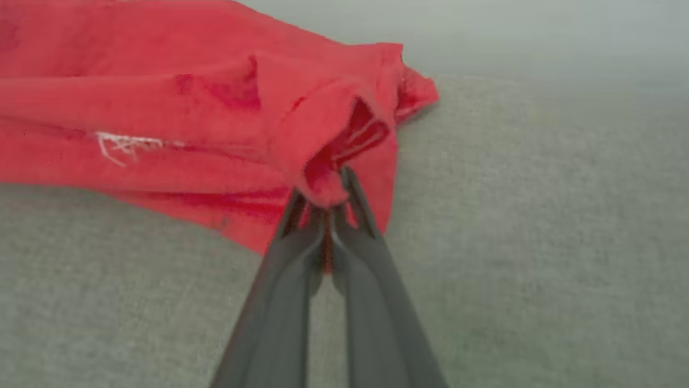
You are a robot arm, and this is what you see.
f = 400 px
The point at <587, 133> and the point at <10, 298>: which of them is farther from the lens?
=> the point at <587, 133>
Tell me the distance from the viewpoint to the point at <198, 350>. Answer in centimeters. Roughly is fine.
=> about 14 cm
Could you estimate how far the point at <671, 333> is from the camera (centimeters)? Roughly is fine.
=> about 14 cm
Does the gap between the lens and the point at <41, 302> exceed 9 cm? Yes or no?
=> yes
